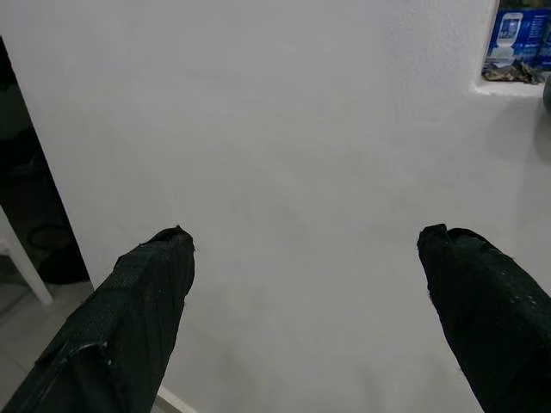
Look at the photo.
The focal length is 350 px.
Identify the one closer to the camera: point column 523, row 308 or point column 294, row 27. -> point column 523, row 308
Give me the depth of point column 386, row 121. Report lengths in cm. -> 30.5
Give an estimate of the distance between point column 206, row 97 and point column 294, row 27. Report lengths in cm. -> 14.6
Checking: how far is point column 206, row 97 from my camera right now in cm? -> 41.7
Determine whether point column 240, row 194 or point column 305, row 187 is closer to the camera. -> point column 305, row 187
